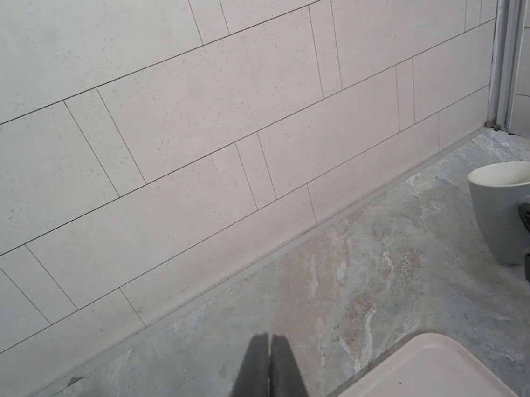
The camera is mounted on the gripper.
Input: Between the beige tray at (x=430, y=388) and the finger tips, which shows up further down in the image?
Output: The beige tray at (x=430, y=388) is further down in the image.
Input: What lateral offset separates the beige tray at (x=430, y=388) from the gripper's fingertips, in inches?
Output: The arm's lateral step to align the jaws with the beige tray at (x=430, y=388) is 6.7 inches to the right.
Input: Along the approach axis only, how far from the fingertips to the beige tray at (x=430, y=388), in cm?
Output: Along the gripper's pointing direction, the beige tray at (x=430, y=388) lies ahead of the fingertips by 12.7 centimetres.
